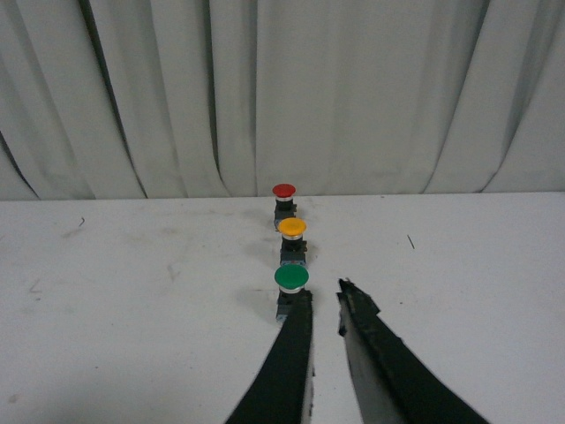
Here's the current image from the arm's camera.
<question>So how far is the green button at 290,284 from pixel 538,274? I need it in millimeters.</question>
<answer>About 369 mm, straight-line.</answer>
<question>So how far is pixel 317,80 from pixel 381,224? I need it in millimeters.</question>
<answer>About 265 mm, straight-line.</answer>
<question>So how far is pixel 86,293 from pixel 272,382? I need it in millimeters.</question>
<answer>About 508 mm, straight-line.</answer>
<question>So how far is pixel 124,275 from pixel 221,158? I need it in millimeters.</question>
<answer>About 264 mm, straight-line.</answer>
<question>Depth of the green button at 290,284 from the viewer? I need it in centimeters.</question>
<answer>Somewhere near 39 cm.</answer>
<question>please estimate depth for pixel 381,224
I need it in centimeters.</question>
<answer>Roughly 61 cm.</answer>
